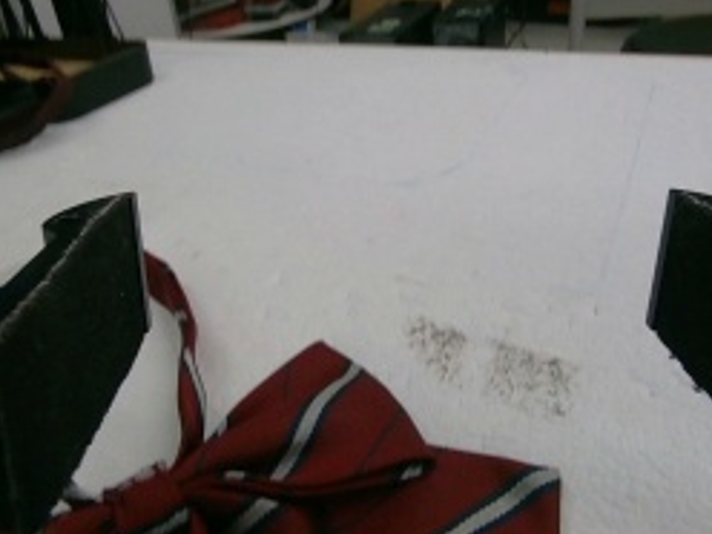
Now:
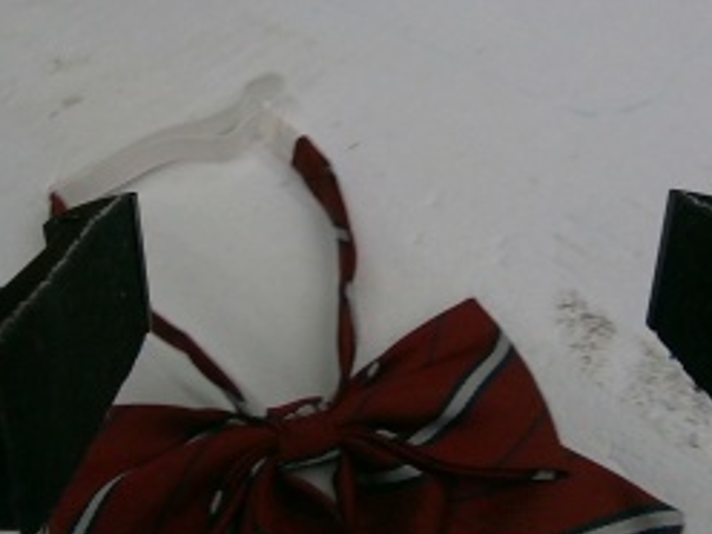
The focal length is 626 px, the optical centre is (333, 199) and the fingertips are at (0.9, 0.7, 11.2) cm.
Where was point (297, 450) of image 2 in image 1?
[136, 520]
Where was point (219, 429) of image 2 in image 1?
[49, 522]
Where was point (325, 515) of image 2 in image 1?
out of view
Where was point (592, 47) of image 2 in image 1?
[407, 137]
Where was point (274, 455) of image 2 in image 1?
[109, 532]
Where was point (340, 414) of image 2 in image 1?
[183, 471]
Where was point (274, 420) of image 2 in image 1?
[109, 496]
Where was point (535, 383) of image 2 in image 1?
[388, 392]
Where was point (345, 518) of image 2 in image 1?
out of view
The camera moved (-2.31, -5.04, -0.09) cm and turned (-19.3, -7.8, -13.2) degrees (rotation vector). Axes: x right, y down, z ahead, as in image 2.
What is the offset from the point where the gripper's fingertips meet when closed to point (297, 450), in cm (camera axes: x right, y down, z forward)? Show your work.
Match in image 1: (136, 520)
Lens distortion: small
Corrected for the turn = (136, 520) rotated by (19.3, 7.8, 13.2) degrees = (203, 244)
Disparity in y = 244 - 450 = -206 px
Pixels from centre = 244 - 199 = 45 px
Depth = (focal length * move down - pixels from centre * move ahead) / disparity = (626 * (-5.04) - 45 * (-0.09)) / (-206) = (-3155.04 - (-4.05)) / (-206) = -3150.99 / (-206) = 15.3 cm
Right of the camera = (x - centre x) * depth / focal length = (297 - 333) * 15.3 / 626 = -0.9 cm
Down from the camera = (y - centre y) * depth / focal length = (450 - 199) * 15.3 / 626 = 6.1 cm
Offset = (right, down, depth) - fingertips = (-0.9, 6.1, 15.3) - (0.9, 0.7, 11.2) = (-1.8, 5.4, 4.1) cm
Between the fingers? no
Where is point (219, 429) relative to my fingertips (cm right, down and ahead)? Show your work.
Match in image 1: (49, 522)
Lens distortion: small
Corrected for the turn = (49, 522) rotated by (19.3, 7.8, 13.2) degrees = (132, 227)
Disparity in y = 227 - 429 = -202 px
Pixels from centre = 227 - 199 = 28 px
Depth = (focal length * move down - pixels from centre * move ahead) / disparity = (626 * (-5.04) - 28 * (-0.09)) / (-202) = (-3155.04 - (-2.52)) / (-202) = -3152.52 / (-202) = 15.6 cm
Right of the camera = (x - centre x) * depth / focal length = (219 - 333) * 15.6 / 626 = -2.8 cm
Down from the camera = (y - centre y) * depth / focal length = (429 - 199) * 15.6 / 626 = 5.7 cm
Offset = (right, down, depth) - fingertips = (-2.8, 5.7, 15.6) - (0.9, 0.7, 11.2) = (-3.7, 5.0, 4.4) cm
Between the fingers? no
